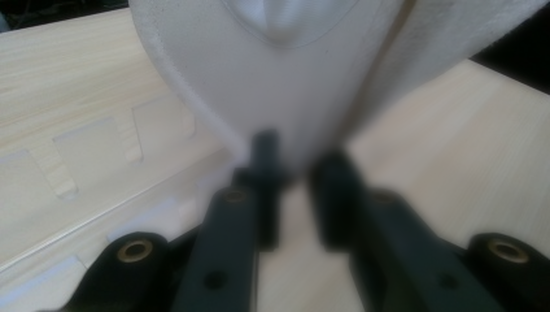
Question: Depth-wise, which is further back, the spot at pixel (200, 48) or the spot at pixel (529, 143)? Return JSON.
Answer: {"result": "spot at pixel (529, 143)"}

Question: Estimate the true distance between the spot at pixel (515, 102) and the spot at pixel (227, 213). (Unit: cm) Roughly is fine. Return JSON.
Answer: {"result_cm": 39}

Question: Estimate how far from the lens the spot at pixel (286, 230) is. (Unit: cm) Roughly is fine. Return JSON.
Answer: {"result_cm": 19}

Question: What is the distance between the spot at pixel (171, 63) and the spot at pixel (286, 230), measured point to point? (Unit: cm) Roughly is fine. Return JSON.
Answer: {"result_cm": 12}

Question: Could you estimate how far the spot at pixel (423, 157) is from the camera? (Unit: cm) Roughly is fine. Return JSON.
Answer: {"result_cm": 25}

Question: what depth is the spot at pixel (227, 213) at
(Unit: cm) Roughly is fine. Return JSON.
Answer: {"result_cm": 7}

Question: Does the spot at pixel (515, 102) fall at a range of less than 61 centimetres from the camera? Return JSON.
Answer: {"result": true}

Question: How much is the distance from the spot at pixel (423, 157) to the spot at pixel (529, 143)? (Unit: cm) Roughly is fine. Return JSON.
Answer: {"result_cm": 12}

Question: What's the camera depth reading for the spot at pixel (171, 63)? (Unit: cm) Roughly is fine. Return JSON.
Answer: {"result_cm": 15}

